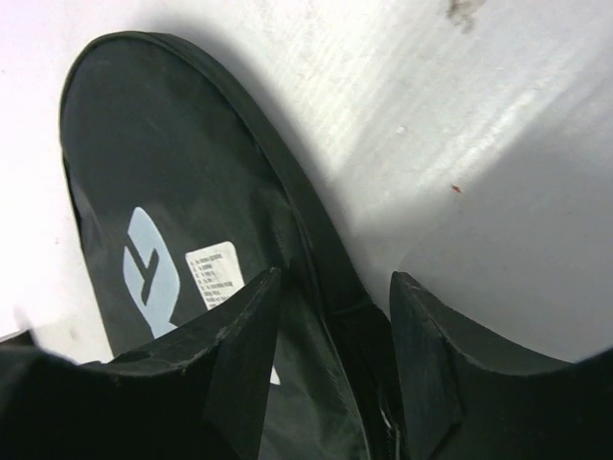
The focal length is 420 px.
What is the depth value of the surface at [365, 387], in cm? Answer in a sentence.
The surface at [365, 387] has a depth from the camera of 14.1 cm.
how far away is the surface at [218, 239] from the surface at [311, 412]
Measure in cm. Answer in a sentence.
The distance separating the surface at [311, 412] and the surface at [218, 239] is roughly 7.7 cm.
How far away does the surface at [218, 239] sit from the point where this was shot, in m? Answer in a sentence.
The surface at [218, 239] lies at roughly 0.173 m from the camera.
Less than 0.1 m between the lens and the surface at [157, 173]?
No.
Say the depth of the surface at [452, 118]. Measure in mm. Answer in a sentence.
The camera is separated from the surface at [452, 118] by 120 mm.
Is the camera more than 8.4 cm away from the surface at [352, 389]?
Yes.
